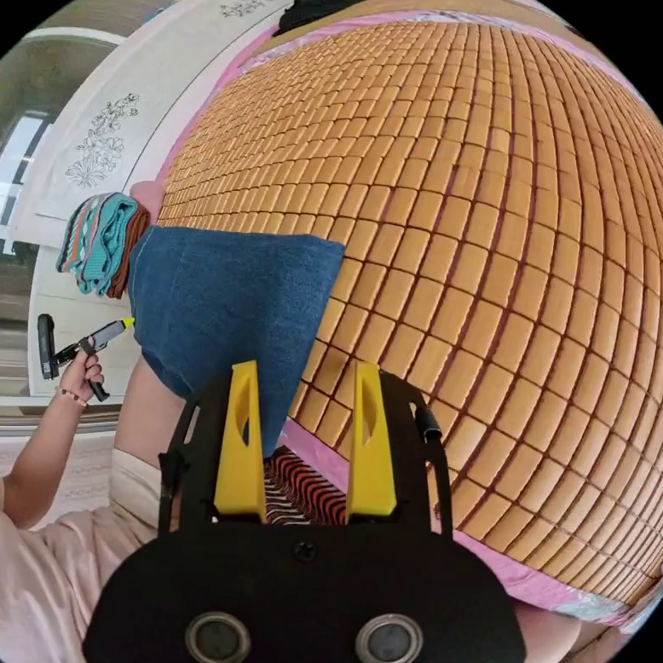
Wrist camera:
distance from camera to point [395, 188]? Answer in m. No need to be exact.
About 0.18 m
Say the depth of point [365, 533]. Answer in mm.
About 42 mm
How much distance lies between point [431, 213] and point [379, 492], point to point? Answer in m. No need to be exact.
About 0.18 m
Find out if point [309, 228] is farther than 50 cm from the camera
No
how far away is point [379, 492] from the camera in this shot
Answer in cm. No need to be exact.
About 6 cm
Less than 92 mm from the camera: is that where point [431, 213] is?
No
